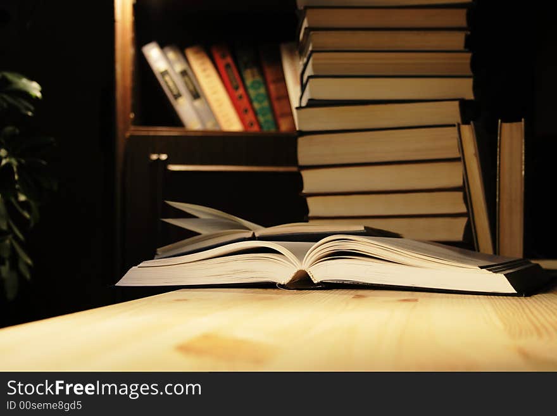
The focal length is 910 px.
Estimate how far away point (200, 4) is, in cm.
188.6
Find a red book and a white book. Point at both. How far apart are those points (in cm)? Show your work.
Red book: pixel (277, 87), depth ≈ 181.4 cm
White book: pixel (172, 86), depth ≈ 179.8 cm
Offset across the image ≈ 20.7 cm
Depth offset = 181.4 − 179.8 = 1.6 cm
Distance = √(offset across the image² + depth offset²) = √(20.7² + 1.6²) = 20.8 cm
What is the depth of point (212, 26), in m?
1.955
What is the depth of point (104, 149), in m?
1.825
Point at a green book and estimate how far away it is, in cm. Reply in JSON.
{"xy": [256, 86], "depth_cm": 181.2}
